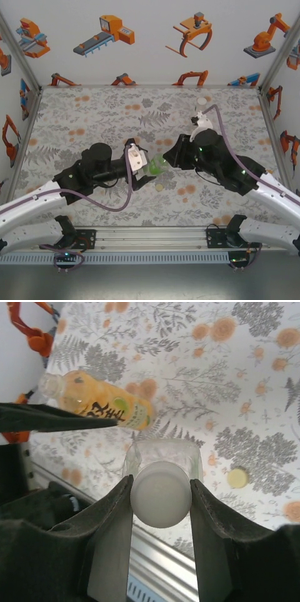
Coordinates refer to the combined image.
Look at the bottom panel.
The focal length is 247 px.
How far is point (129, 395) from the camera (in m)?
0.40
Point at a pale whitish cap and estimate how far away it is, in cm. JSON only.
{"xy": [160, 495], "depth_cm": 12.5}
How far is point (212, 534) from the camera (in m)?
0.08
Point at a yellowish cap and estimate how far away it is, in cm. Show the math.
Position in the image: (237, 478)
Edges: (227, 477), (249, 477)
Apparent size = 249 - 227 = 22 px
Actual size: about 3.3 cm
Distance = focal length * actual size / apparent size = 247 * 3.3 / 22 = 37.0 cm
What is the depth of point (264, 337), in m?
0.37
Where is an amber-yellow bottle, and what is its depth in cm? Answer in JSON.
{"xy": [98, 405], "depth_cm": 34.7}
